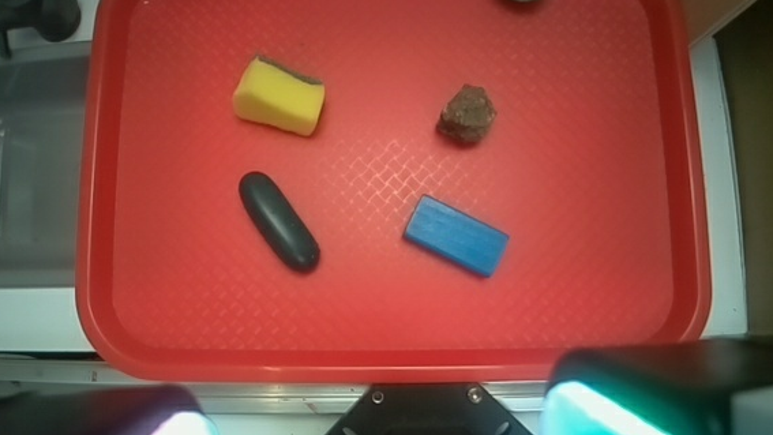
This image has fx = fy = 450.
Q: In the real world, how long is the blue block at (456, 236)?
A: 6.0 centimeters
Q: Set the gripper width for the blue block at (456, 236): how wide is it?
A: 2.9 centimeters
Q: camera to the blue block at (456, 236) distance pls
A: 27.0 centimeters
